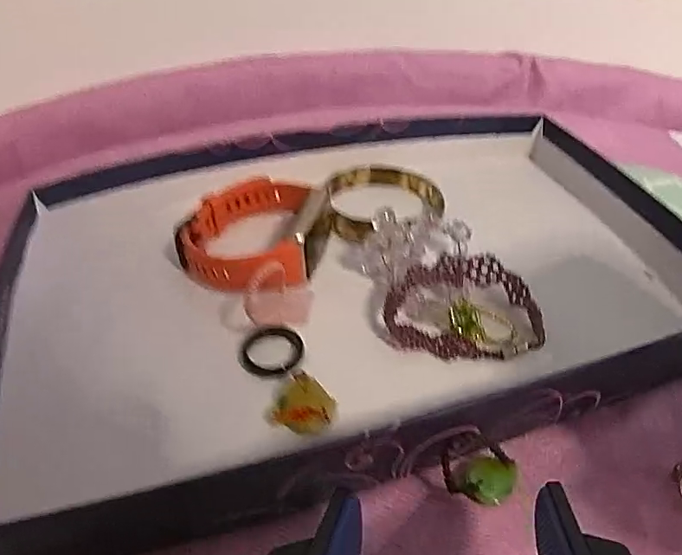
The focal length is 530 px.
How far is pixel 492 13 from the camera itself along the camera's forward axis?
1.191 feet

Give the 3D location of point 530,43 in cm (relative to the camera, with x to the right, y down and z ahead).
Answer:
(14.3, -19.6, 38.5)

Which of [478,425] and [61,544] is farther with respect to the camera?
[478,425]

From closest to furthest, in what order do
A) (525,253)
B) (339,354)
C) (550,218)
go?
(339,354)
(525,253)
(550,218)

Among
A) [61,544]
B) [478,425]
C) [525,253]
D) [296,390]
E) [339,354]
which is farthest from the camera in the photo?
[525,253]

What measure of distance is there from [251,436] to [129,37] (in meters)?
0.282

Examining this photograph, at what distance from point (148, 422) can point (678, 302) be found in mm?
227

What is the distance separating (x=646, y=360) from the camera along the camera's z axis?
0.500ft

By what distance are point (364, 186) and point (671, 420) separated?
186 mm

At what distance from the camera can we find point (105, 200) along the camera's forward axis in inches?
9.78

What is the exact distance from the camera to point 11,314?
0.607 feet

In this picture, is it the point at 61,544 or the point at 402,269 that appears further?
the point at 402,269

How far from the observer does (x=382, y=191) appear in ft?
0.894

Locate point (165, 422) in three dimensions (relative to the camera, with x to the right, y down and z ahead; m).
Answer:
(-0.058, 0.044, 0.161)

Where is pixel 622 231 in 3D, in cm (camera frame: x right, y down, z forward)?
(14.5, -2.8, 25.0)

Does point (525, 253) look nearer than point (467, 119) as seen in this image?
Yes

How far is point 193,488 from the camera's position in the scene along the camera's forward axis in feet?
0.379

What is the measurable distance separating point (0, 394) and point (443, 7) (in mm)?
359

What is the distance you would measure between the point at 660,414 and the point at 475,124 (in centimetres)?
19.7

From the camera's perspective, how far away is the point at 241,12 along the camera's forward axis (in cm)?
32.1

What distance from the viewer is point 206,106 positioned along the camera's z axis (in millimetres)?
329

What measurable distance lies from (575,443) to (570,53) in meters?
0.367

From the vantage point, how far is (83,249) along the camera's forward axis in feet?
0.753
